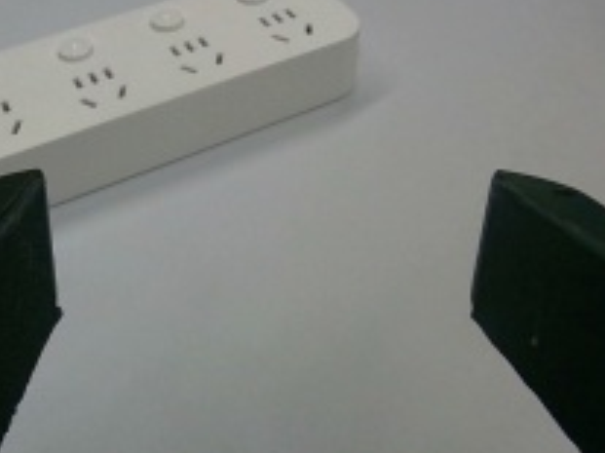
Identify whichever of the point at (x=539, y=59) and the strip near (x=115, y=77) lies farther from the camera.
The point at (x=539, y=59).
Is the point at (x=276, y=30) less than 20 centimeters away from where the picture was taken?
No.
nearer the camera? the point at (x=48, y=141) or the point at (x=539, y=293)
The point at (x=539, y=293).
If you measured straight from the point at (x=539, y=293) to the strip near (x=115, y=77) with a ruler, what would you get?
Roughly 19.5 centimeters.
